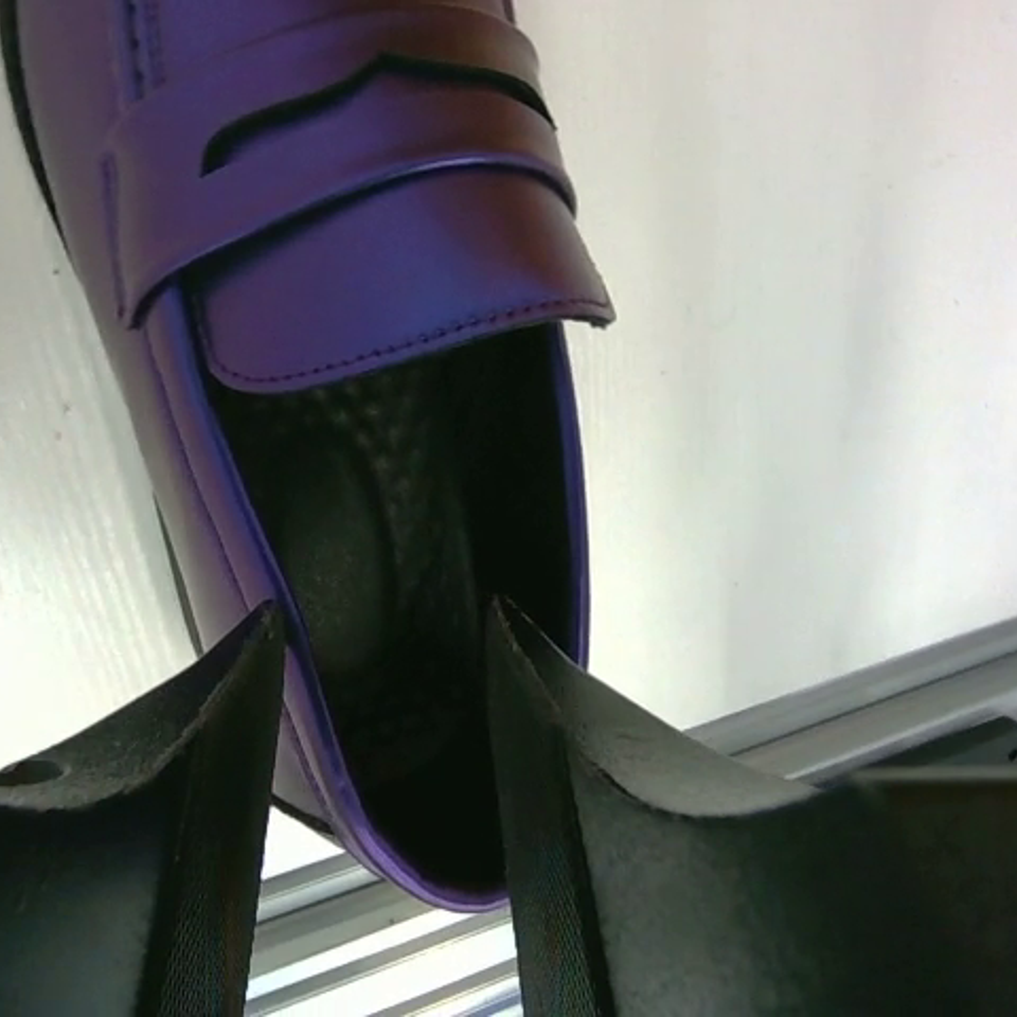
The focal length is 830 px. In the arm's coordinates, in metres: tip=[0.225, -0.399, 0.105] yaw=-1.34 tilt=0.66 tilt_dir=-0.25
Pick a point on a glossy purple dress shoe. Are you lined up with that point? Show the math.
Glossy purple dress shoe: at (314, 202)
Going straight down, the gripper lands at: (288, 504)
Offset right in the picture ≈ -0.008 m (measured parallel to the ground, though from here the point appears right of the landing spot)
Offset up in the picture ≈ 0.070 m
Picture right, in the arm's axes = (cos(yaw), sin(yaw)) = (cos(-1.34), sin(-1.34)) = (0.229, -0.973)
Picture up, in the arm's axes = (-sin(yaw), cos(yaw)) = (0.973, 0.229)
Move = offset right × picture right + offset up × picture up = -0.008 × (0.229, -0.973) + 0.070 × (0.973, 0.229) = (0.066, 0.024) m
New position = tip + move = (0.225, -0.399) + (0.066, 0.024) = (0.291, -0.375) m
Distance to move = √(0.066² + 0.024²) = 0.070 m
Lined up (within 0.02 m)? 0.070 ≥ 0.02, so no
